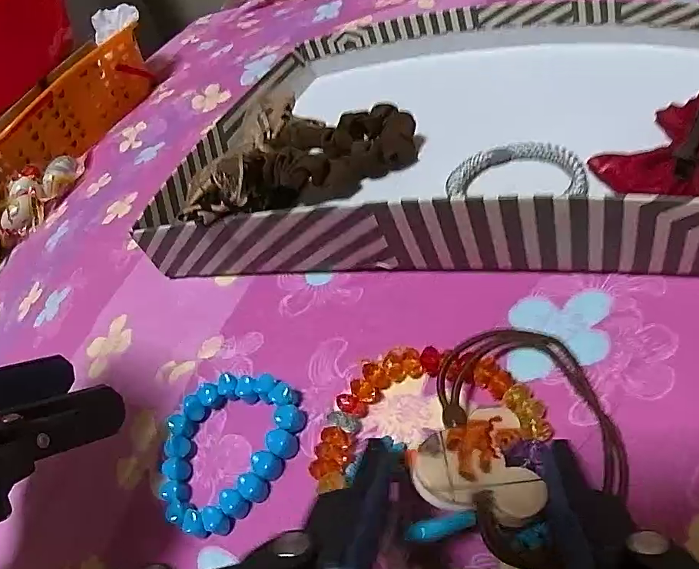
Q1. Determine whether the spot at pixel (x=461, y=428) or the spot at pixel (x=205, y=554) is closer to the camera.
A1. the spot at pixel (x=461, y=428)

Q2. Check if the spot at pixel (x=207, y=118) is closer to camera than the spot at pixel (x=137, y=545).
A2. no

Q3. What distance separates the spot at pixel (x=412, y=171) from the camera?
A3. about 23.5 cm

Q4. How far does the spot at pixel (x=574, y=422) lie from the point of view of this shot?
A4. about 12.3 cm

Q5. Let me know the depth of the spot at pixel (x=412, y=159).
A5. about 24.1 cm

